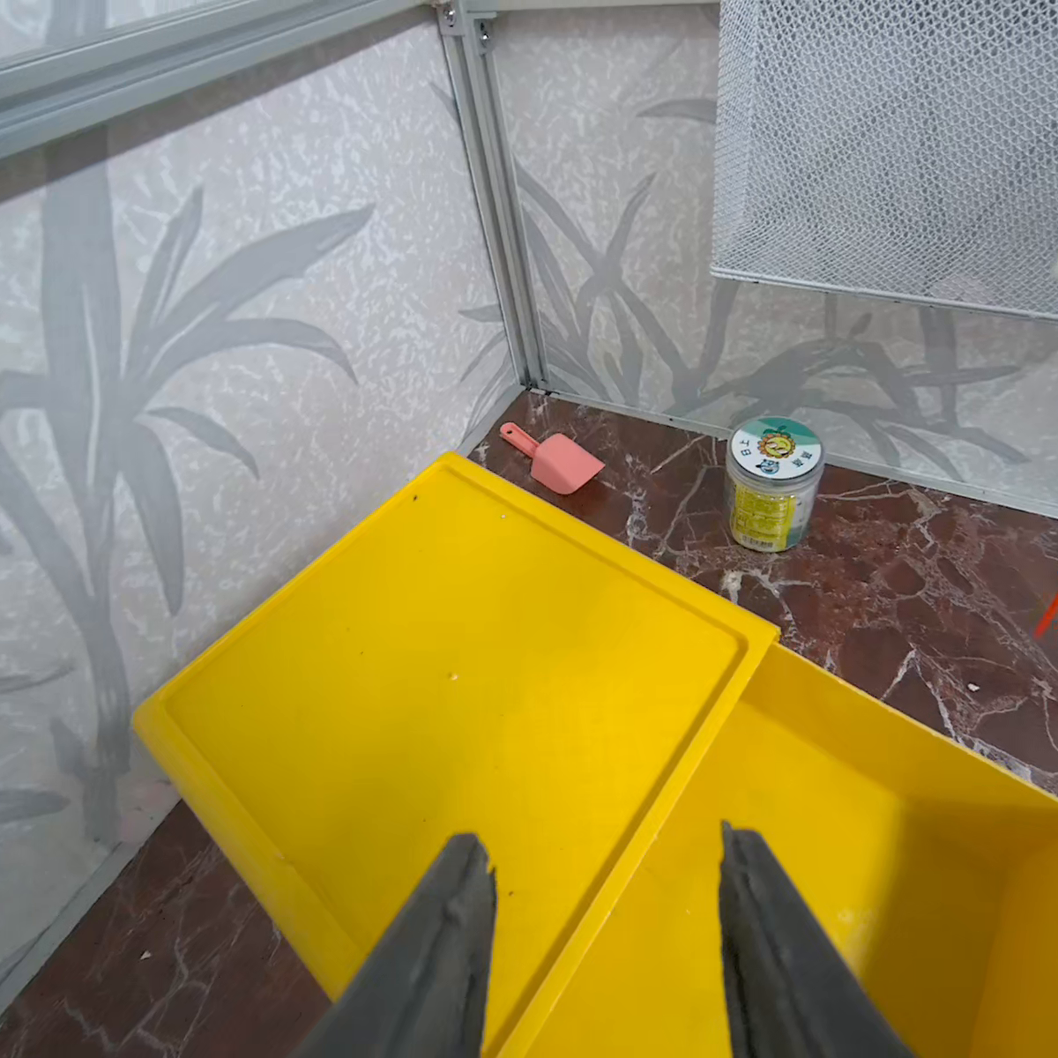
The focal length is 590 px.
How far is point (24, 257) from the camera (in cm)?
33.4
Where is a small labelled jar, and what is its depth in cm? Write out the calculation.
Position in the image: (773, 465)
Edge pixels: (727, 476), (816, 492)
Span in pixels = sqrt((816 - 727)^2 + (492 - 476)^2) = 90 px
Real span ≈ 7.7 cm
Depth = focal length * real span / span in pixels = 590 * 7.7 / 90 = 50.5 cm
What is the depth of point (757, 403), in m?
0.70
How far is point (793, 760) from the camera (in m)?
0.28
